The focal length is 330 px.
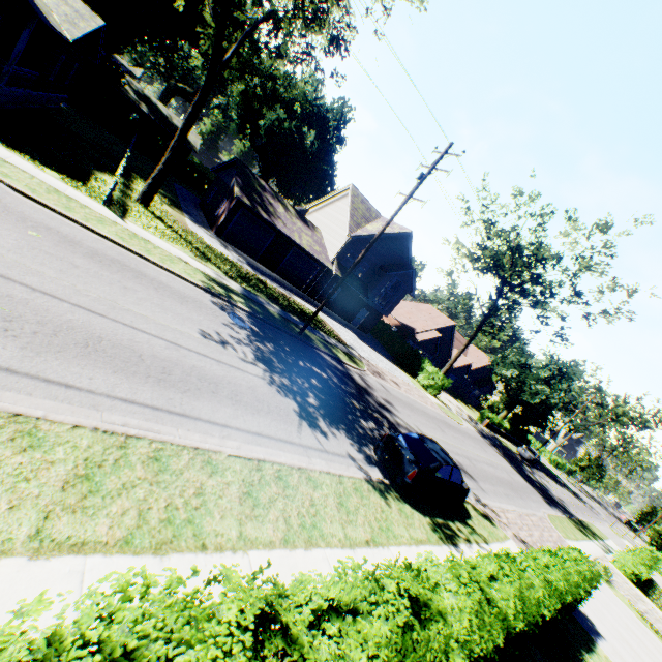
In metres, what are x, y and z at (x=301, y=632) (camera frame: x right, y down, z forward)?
(-0.27, 2.76, 3.03)

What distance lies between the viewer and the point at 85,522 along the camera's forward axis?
4.02m

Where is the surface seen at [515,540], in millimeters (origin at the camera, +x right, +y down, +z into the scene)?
(7927, 8993, 14211)

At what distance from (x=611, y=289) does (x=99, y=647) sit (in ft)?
117

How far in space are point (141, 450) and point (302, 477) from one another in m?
3.65

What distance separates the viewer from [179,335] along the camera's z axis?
372 inches

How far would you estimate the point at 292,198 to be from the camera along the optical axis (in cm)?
7044

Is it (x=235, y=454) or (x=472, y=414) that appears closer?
(x=235, y=454)

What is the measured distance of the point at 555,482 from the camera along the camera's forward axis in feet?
147

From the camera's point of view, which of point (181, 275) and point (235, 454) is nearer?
point (235, 454)

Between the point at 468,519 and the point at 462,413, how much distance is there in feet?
92.9

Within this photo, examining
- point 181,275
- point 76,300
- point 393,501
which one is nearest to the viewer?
point 76,300

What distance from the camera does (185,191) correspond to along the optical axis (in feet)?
114

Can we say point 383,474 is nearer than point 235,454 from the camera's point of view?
No

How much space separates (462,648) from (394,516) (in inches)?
188

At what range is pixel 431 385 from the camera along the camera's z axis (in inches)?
1297

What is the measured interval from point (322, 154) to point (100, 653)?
67285 millimetres

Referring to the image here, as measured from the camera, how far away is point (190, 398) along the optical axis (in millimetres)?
7492

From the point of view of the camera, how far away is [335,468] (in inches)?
365

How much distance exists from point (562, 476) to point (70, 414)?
75.3 m

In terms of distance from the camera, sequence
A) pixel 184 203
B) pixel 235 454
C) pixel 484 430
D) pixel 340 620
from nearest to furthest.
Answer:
1. pixel 340 620
2. pixel 235 454
3. pixel 184 203
4. pixel 484 430

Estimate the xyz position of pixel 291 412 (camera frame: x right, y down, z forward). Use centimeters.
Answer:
(-123, 250, 1020)

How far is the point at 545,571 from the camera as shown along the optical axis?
27.3 feet
